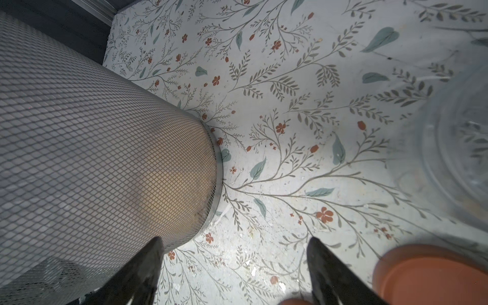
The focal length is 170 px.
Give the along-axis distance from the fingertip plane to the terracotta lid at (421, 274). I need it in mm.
15
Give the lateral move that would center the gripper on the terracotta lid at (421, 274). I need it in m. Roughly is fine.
right by 0.14
